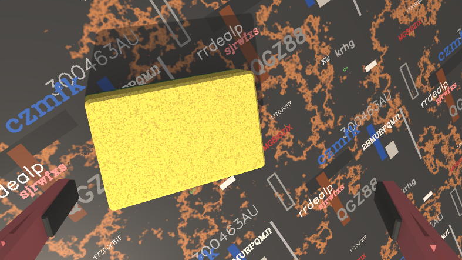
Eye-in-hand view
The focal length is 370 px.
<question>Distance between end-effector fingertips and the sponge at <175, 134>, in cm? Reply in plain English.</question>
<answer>Straight-line range from the fingertips to the sponge at <175, 134>: 12.7 centimetres.</answer>
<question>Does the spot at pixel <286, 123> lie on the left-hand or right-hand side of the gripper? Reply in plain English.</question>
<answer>To line up with the spot at pixel <286, 123>, the gripper must shift right.</answer>
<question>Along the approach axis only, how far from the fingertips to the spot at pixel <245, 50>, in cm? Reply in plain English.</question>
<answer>The spot at pixel <245, 50> lies ahead of the gripper tips, along the gripper axis, by 18.5 centimetres.</answer>
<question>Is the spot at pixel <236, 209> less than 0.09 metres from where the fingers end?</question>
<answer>No.</answer>
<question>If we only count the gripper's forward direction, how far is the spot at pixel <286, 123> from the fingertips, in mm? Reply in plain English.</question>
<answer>The spot at pixel <286, 123> lies ahead of the gripper tips, along the gripper axis, by 184 millimetres.</answer>
